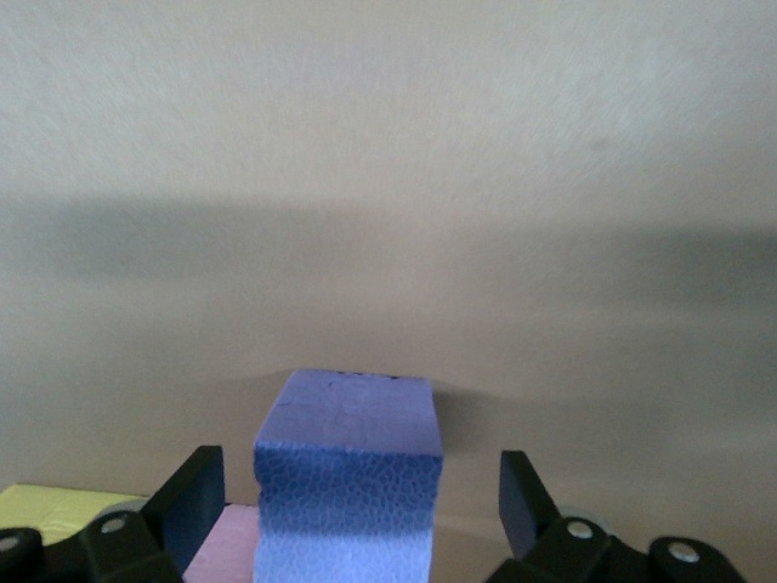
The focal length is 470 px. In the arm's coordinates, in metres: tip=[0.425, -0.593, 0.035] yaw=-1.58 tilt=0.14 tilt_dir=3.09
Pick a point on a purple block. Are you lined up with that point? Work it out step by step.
Purple block: pixel (349, 467)
Where the gripper would land: (362, 474)
Error right in the picture ≈ -0.002 m
Error up in the picture ≈ 0.014 m
Picture right, in the arm's axes = (cos(yaw), sin(yaw)) = (cos(-1.58), sin(-1.58)) = (-0.009, -1.000)
Picture up, in the arm's axes = (-sin(yaw), cos(yaw)) = (1.000, -0.009)
Move = error right × picture right + error up × picture up = -0.002 × (-0.009, -1.000) + 0.014 × (1.000, -0.009) = (0.014, 0.002) m
New position = tip + move = (0.425, -0.593) + (0.014, 0.002) = (0.439, -0.591) m
Length of the move = √(0.014² + 0.002²) = 0.014 m
Lined up (within 0.02 m)? 0.014 < 0.02, so yes
